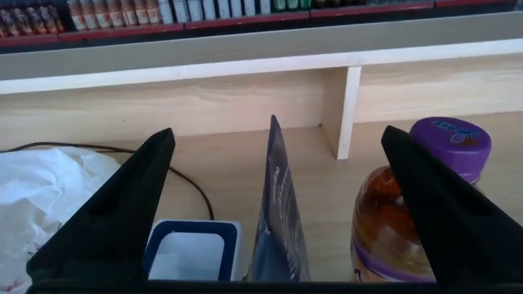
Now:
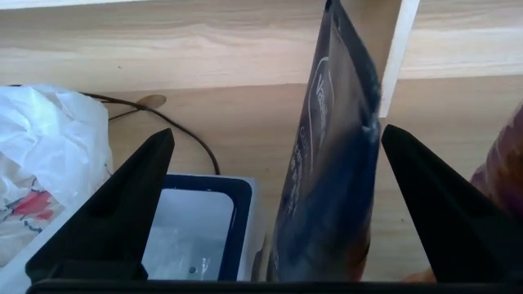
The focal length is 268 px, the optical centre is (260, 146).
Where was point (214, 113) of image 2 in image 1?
[206, 158]
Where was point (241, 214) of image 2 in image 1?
[230, 250]
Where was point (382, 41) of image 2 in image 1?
[337, 102]
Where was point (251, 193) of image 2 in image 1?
[236, 234]
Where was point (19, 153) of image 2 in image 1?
[46, 204]
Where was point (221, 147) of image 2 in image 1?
[213, 189]
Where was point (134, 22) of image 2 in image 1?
[138, 86]
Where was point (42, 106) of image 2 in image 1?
[67, 164]
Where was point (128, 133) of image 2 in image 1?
hidden
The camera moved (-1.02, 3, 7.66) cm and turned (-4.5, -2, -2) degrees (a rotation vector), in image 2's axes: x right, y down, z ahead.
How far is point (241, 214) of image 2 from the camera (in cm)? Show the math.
Match in image 1: (230, 250)
Lens distortion: small
Without the rotation = (230, 250) rotated by (4.5, 2, 2) degrees = (237, 225)
Shift in y = 225 - 214 = 11 px
Pixels from centre = 225 - 146 = 79 px
Depth = (focal length * move down - pixels from centre * move ahead) / shift = (268 * 3 - 79 * 7.66) / 11 = (804 - 605.14) / 11 = 198.86 / 11 = 18.1 cm
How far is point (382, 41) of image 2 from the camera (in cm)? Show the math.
Match in image 1: (337, 102)
Lens distortion: small
Without the rotation = (337, 102) rotated by (4.5, 2, 2) degrees = (350, 82)
Shift in y = 82 - 41 = 41 px
Pixels from centre = 82 - 146 = -64 px
Depth = (focal length * move down - pixels from centre * move ahead) / shift = (268 * 3 - (-64) * 7.66) / 41 = (804 - (-490.24)) / 41 = 1294.24 / 41 = 31.6 cm
